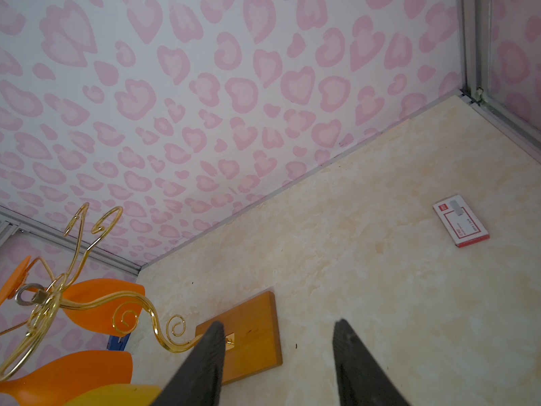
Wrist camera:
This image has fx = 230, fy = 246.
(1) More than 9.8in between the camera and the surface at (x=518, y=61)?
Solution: Yes.
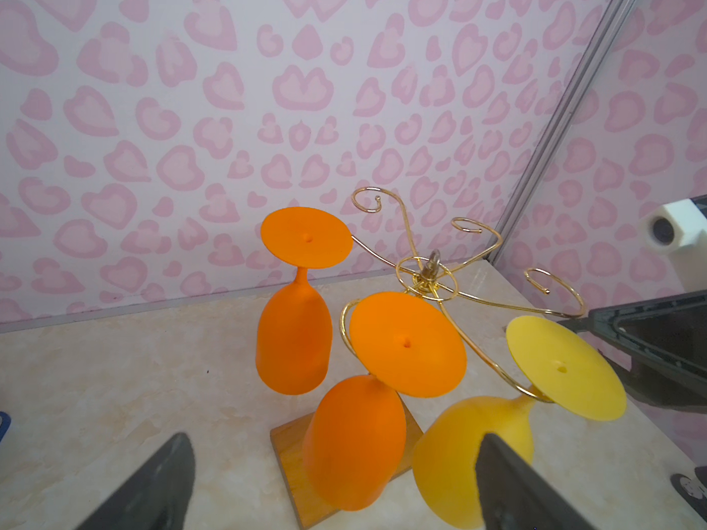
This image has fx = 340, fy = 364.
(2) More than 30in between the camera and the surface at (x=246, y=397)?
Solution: No.
